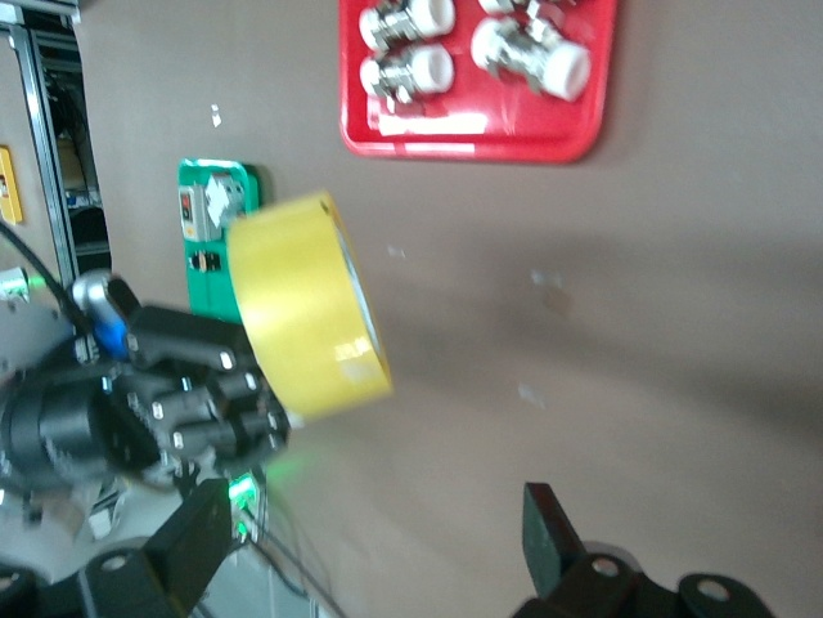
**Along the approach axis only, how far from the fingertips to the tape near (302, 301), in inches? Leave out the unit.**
3.4

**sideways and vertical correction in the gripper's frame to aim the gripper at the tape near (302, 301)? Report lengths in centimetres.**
4.3 left; 5.5 up

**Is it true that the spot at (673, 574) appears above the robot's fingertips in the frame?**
no

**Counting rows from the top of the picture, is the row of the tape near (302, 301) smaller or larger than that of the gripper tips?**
smaller

